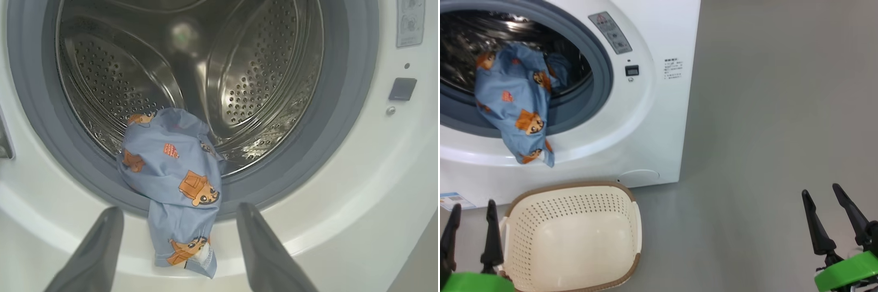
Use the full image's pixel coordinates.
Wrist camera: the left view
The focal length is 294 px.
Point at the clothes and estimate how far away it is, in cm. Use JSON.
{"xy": [172, 170], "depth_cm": 33.7}
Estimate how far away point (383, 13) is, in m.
0.249
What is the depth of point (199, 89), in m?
0.628
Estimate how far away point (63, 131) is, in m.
0.292
